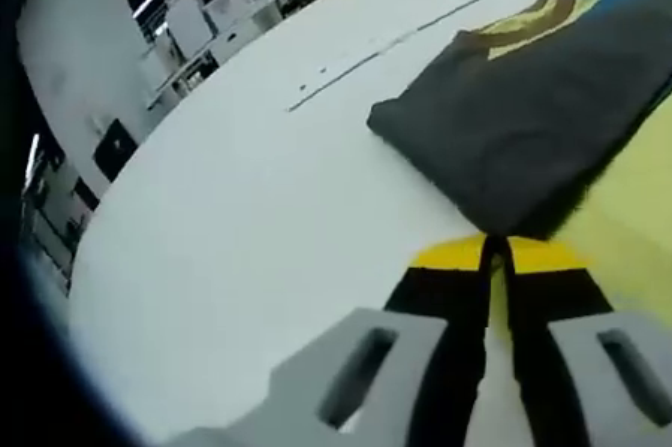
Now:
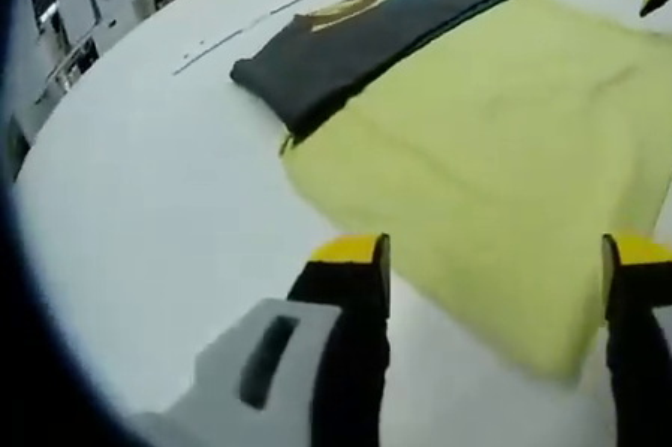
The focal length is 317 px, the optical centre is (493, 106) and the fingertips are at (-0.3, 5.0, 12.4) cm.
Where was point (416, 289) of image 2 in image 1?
out of view
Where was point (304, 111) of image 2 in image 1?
[526, 213]
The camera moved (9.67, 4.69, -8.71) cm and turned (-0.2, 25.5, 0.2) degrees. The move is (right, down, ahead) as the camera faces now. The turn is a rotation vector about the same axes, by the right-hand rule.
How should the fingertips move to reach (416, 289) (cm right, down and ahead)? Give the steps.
Same point in image 1: out of view, so can't triangulate
Depth: about 13.5 cm
Right of the camera: about -3.8 cm
Down from the camera: about 9.1 cm
Offset = (right, down, depth) - fingertips = (-3.8, 9.1, 13.5) - (-0.3, 5.0, 12.4) = (-3.5, 4.1, 1.1) cm
Would the fingertips close on that exact spot? no
